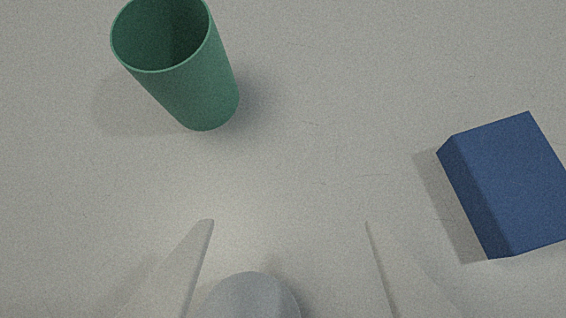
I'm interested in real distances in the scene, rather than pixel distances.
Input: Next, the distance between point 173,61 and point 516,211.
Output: 23.2 centimetres
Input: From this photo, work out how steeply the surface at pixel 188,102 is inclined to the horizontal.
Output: 88 deg
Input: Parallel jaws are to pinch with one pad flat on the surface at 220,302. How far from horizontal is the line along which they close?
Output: 53 deg
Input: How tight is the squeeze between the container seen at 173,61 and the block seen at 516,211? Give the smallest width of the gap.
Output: 13.9 centimetres
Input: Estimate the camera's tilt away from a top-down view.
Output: 20 deg
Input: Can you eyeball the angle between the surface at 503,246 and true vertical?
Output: 1 deg
